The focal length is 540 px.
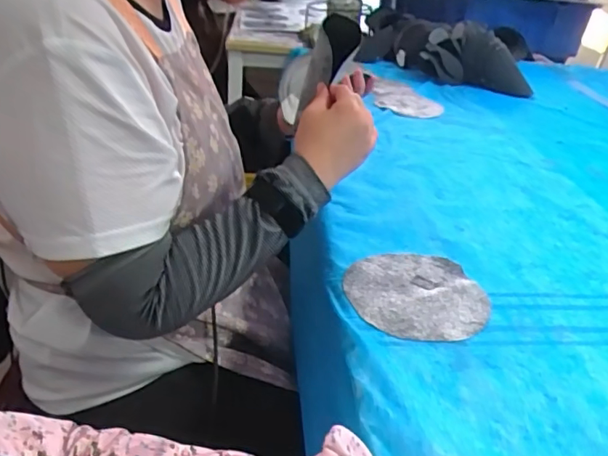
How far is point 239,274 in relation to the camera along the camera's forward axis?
0.564 metres

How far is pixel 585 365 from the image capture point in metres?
0.480

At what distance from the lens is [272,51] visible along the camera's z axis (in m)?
1.846

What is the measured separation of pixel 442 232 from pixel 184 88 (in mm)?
365

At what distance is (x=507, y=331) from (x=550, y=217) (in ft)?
0.942

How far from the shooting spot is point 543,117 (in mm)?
1165

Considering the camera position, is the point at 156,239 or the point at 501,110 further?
the point at 501,110

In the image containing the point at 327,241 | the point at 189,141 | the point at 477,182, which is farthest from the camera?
the point at 477,182

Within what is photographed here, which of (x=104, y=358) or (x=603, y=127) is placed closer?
(x=104, y=358)

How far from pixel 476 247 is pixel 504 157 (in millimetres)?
353

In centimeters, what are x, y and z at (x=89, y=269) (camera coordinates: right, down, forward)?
(-20.4, 3.9, 51.0)

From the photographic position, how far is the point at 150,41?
54.9 cm

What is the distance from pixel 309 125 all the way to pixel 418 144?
1.426ft

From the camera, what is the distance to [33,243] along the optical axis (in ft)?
1.573

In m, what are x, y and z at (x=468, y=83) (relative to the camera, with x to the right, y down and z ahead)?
(0.424, -0.373, 1.384)

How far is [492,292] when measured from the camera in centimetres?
58.5

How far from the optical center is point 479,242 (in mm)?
681

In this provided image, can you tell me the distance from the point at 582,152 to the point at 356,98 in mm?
598

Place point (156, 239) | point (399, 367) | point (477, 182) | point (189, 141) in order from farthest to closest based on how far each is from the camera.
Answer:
point (477, 182) → point (189, 141) → point (156, 239) → point (399, 367)

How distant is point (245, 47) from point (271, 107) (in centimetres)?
116.0

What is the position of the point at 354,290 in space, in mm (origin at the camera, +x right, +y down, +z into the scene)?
(54, 67, 570)

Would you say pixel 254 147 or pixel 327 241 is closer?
pixel 327 241

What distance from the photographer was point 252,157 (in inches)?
35.06
